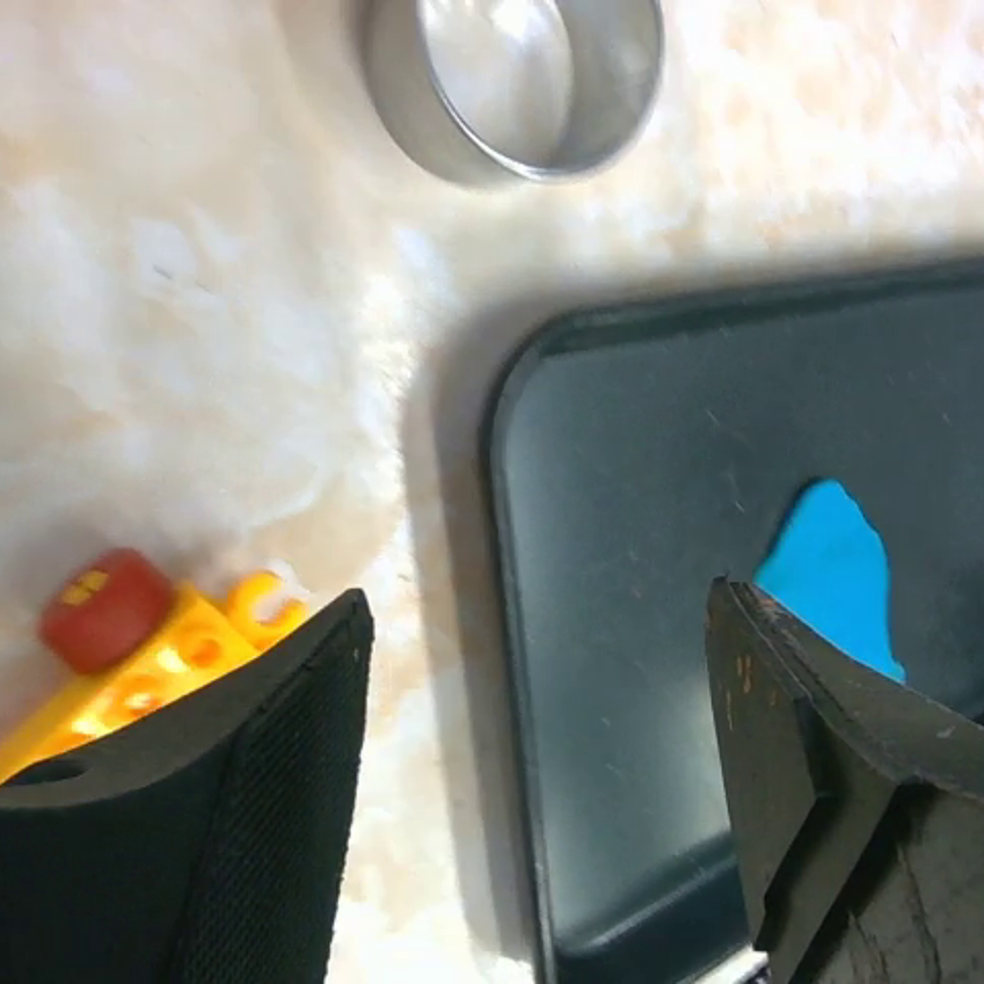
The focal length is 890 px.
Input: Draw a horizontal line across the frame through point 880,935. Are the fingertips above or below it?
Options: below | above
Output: above
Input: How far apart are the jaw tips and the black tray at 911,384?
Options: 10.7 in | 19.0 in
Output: 10.7 in
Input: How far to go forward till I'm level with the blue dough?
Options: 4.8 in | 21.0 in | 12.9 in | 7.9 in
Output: 4.8 in
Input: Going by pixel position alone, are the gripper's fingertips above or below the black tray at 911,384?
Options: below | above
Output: below
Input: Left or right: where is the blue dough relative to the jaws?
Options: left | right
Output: right
